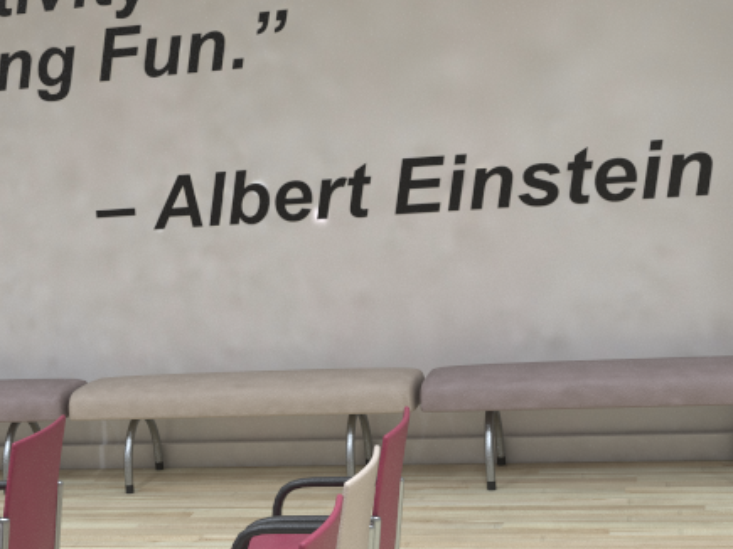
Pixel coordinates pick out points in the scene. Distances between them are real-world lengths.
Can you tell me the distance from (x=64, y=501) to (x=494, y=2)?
133 inches

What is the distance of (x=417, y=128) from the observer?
7.85 metres

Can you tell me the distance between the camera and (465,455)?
26.1 feet

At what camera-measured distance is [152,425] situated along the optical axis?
8.12m

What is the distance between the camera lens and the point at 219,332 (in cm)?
818

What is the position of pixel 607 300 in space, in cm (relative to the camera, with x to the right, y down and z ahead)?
(121, 12, 778)

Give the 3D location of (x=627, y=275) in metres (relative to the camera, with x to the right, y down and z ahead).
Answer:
(1.31, 0.00, 7.75)

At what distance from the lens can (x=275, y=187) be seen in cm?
803

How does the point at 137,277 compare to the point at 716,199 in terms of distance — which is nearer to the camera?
the point at 716,199

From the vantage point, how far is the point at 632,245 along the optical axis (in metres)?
7.72

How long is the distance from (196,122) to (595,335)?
7.80ft

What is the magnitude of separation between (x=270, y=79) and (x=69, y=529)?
8.42 feet

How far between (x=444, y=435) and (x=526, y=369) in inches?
30.4

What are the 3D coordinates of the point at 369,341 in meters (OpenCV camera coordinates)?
(0.01, 0.35, 8.03)

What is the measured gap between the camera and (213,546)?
265 inches

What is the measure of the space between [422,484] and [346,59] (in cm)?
222

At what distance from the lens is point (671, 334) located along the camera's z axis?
25.4ft

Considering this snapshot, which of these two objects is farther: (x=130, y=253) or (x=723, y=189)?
(x=130, y=253)

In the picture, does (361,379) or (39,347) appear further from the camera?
(39,347)

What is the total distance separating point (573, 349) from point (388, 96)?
5.27 ft

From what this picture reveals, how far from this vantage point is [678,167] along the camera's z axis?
7.64 metres
